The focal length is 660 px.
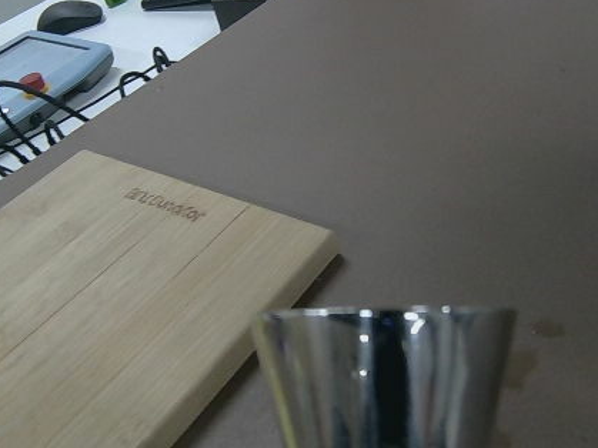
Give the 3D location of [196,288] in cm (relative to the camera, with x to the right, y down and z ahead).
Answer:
(-5.5, 3.5, 36.1)

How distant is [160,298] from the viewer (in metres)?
0.361

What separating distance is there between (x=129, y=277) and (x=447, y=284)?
17.7 centimetres

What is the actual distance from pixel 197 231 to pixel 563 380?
0.216 metres

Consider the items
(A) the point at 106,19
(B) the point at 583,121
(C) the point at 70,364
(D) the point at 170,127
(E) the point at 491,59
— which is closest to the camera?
(C) the point at 70,364

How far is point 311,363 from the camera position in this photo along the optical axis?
0.124 metres

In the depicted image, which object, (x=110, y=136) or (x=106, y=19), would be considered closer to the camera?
(x=110, y=136)

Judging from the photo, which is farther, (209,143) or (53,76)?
(53,76)

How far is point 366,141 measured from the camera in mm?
459

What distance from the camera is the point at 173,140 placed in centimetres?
52.2

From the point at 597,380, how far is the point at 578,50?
29.4cm

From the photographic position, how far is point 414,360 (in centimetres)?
12.8

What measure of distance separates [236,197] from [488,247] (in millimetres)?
172

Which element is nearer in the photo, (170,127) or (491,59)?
(491,59)

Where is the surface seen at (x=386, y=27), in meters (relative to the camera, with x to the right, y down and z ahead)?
(0.079, -0.178, 0.590)

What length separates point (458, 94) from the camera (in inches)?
18.79

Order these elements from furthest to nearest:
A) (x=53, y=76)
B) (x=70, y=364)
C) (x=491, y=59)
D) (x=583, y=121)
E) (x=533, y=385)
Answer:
(x=53, y=76) → (x=491, y=59) → (x=583, y=121) → (x=70, y=364) → (x=533, y=385)

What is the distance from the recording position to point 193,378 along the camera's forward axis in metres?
0.316

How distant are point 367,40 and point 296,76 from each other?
0.246 feet

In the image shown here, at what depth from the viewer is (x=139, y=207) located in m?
0.431

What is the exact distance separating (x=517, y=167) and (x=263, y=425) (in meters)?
0.217

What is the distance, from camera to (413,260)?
14.26 inches

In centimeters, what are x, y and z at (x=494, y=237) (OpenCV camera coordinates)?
(10.7, 0.7, 36.1)
